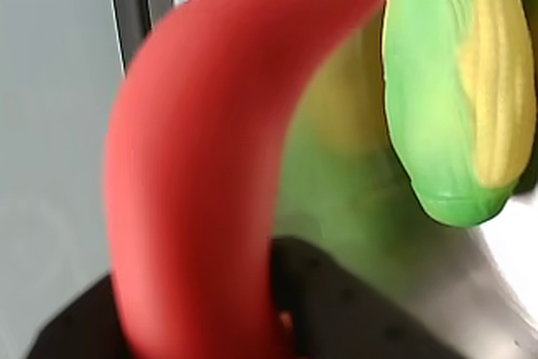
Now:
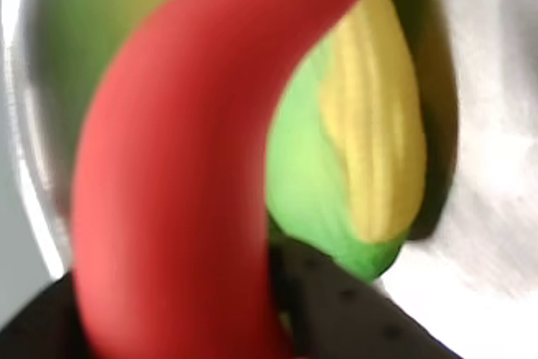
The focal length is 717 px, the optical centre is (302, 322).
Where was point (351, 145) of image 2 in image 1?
[480, 99]
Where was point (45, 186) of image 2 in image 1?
hidden
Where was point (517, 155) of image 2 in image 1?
out of view
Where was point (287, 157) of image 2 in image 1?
[423, 105]
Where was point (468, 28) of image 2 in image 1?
out of view
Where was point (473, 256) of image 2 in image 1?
out of view
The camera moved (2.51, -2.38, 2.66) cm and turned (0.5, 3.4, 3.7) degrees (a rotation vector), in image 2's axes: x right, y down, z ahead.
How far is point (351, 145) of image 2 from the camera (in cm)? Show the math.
In image 1: (480, 99)
Lens distortion: too large to triangulate
Depth: about 18.2 cm
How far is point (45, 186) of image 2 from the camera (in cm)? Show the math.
In image 1: hidden, so can't triangulate
Depth: about 19.0 cm
